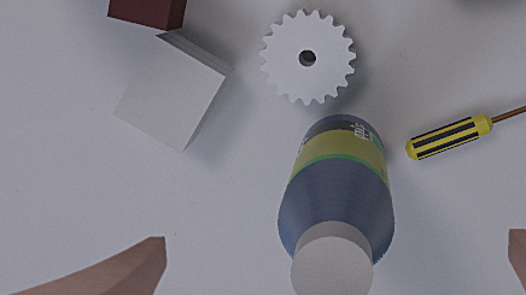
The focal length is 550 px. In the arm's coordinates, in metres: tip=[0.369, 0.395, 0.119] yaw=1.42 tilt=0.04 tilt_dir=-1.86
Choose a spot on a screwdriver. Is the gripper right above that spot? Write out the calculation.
Screwdriver: at (461, 131)
Spot straight below the gripper: (349, 89)
Gap right in the image ≈ 0.065 m
Gap up in the image ≈ -0.023 m
Image right, in the arm's axes = (cos(yaw), sin(yaw)) = (cos(1.42), sin(1.42)) = (0.150, 0.989)
Image up, in the arm's axes = (-sin(yaw), cos(yaw)) = (-0.989, 0.150)
Move = gap right × image right + gap up × image up = 0.065 × (0.150, 0.989) + (-0.023) × (-0.989, 0.150) = (0.032, 0.061) m
New position = tip + move = (0.369, 0.395) + (0.032, 0.061) = (0.401, 0.456) m
Distance to move = √(0.032² + 0.061²) = 0.069 m
Lined up (within 0.02 m)? 0.069 ≥ 0.02, so no
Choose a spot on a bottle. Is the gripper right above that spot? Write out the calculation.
Bottle: at (337, 213)
Spot straight below the gripper: (349, 89)
Gap right in the image ≈ -0.003 m
Gap up in the image ≈ -0.026 m
Image right, in the arm's axes = (cos(yaw), sin(yaw)) = (cos(1.42), sin(1.42)) = (0.150, 0.989)
Image up, in the arm's axes = (-sin(yaw), cos(yaw)) = (-0.989, 0.150)
Move = gap right × image right + gap up × image up = -0.003 × (0.150, 0.989) + (-0.026) × (-0.989, 0.150) = (0.025, -0.007) m
New position = tip + move = (0.369, 0.395) + (0.025, -0.007) = (0.394, 0.388) m
Distance to move = √(0.025² + (-0.007)²) = 0.026 m
Lined up (within 0.02 m)? 0.026 ≥ 0.02, so no
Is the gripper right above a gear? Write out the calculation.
Gear: at (301, 70)
Spot straight below the gripper: (349, 89)
Gap right in the image ≈ -0.026 m
Gap up in the image ≈ 0.014 m
Image right, in the arm's axes = (cos(yaw), sin(yaw)) = (cos(1.42), sin(1.42)) = (0.150, 0.989)
Image up, in the arm's axes = (-sin(yaw), cos(yaw)) = (-0.989, 0.150)
Move = gap right × image right + gap up × image up = -0.026 × (0.150, 0.989) + 0.014 × (-0.989, 0.150) = (-0.018, -0.024) m
New position = tip + move = (0.369, 0.395) + (-0.018, -0.024) = (0.351, 0.371) m
Distance to move = √((-0.018)² + (-0.024)²) = 0.030 m
Lined up (within 0.02 m)? 0.030 ≥ 0.02, so no
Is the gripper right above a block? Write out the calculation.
Block: at (174, 90)
Spot straight below the gripper: (349, 89)
Gap right in the image ≈ -0.095 m
Gap up in the image ≈ 0.005 m
Image right, in the arm's axes = (cos(yaw), sin(yaw)) = (cos(1.42), sin(1.42)) = (0.150, 0.989)
Image up, in the arm's axes = (-sin(yaw), cos(yaw)) = (-0.989, 0.150)
Move = gap right × image right + gap up × image up = -0.095 × (0.150, 0.989) + 0.005 × (-0.989, 0.150) = (-0.019, -0.093) m
New position = tip + move = (0.369, 0.395) + (-0.019, -0.093) = (0.350, 0.302) m
Distance to move = √((-0.019)² + (-0.093)²) = 0.095 m
Lined up (within 0.02 m)? 0.095 ≥ 0.02, so no
